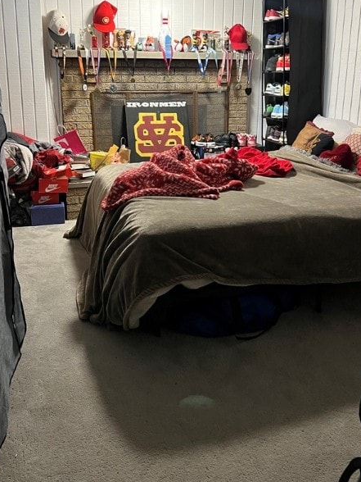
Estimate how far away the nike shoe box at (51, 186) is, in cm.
437.1
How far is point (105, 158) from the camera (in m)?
4.902
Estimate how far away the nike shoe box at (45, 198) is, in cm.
440.2
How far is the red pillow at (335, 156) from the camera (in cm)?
393.9
